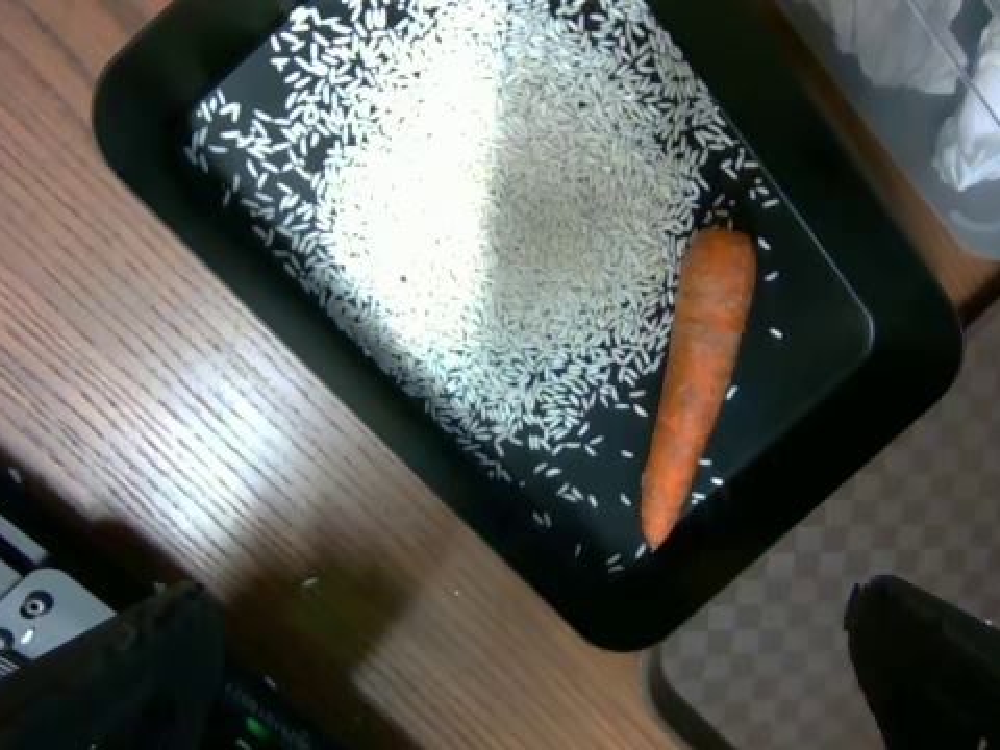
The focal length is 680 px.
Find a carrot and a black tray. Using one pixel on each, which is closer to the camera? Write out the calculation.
Carrot: pixel (717, 284), depth ≈ 24.8 cm
Black tray: pixel (842, 382), depth ≈ 29.1 cm
Comparison: 24.8 < 29.1
Closer: carrot
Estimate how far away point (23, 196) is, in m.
0.239
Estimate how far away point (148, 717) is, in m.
0.081
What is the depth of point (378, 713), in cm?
29.8
